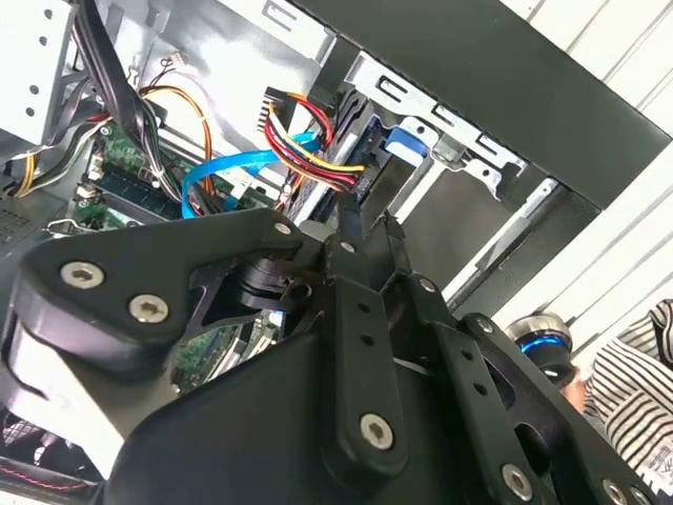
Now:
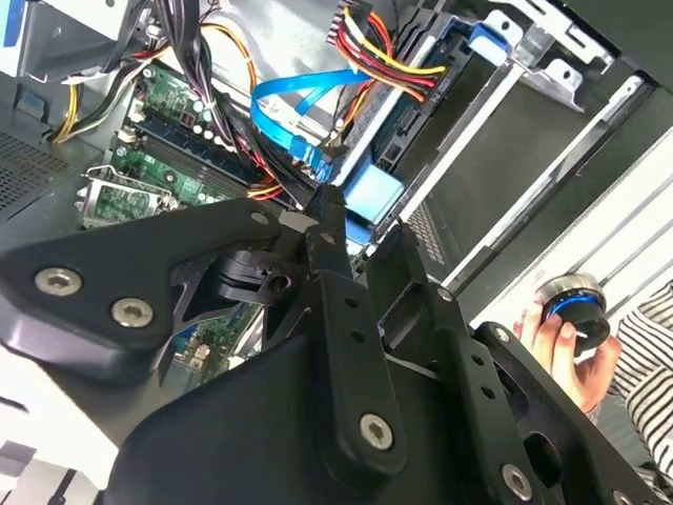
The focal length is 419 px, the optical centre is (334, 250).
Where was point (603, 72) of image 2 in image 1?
[518, 174]
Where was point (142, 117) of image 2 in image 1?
[100, 174]
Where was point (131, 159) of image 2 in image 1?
[94, 210]
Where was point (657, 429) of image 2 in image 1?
[634, 456]
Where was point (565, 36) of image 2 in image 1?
[476, 144]
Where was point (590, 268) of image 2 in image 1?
[556, 309]
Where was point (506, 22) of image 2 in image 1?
[421, 127]
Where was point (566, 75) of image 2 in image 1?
[485, 173]
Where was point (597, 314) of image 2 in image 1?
[563, 356]
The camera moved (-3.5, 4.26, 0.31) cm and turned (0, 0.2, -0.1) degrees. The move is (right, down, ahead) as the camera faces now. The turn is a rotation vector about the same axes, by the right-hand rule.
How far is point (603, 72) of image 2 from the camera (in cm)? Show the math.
Same point in image 1: (518, 174)
Lens distortion: small
Corrected for the turn = (518, 174) rotated by (0, -0.2, 0.1) degrees = (516, 174)
Shift in y = 174 - 72 = 102 px
Pixels from centre = 174 - 250 = -76 px
Depth = (focal length * move down - pixels from centre * move ahead) / shift = (419 * 4.26 - (-76) * 0.31) / 102 = (1784.94 - (-23.56)) / 102 = 1808.5 / 102 = 17.7 cm
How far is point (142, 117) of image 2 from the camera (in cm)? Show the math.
Same point in image 1: (100, 174)
Lens distortion: small
Corrected for the turn = (100, 174) rotated by (0, -0.2, 0.1) degrees = (98, 173)
Shift in y = 173 - 117 = 56 px
Pixels from centre = 173 - 250 = -77 px
Depth = (focal length * move down - pixels from centre * move ahead) / shift = (419 * 4.26 - (-77) * 0.31) / 56 = (1784.94 - (-23.87)) / 56 = 1808.81 / 56 = 32.3 cm
